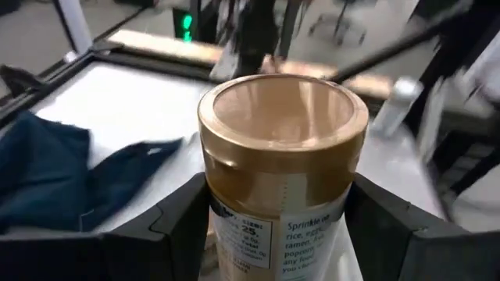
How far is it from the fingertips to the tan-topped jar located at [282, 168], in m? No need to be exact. Roughly 0.04 m.
